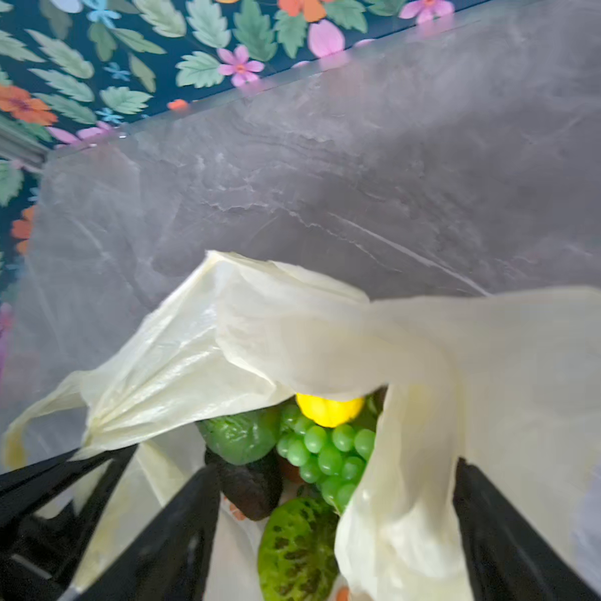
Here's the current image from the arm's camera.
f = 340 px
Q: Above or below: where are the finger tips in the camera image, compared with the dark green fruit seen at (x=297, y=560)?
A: above
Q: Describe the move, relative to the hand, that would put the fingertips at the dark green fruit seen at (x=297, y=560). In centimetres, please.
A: left: 2.2 cm / down: 17.3 cm / forward: 7.0 cm
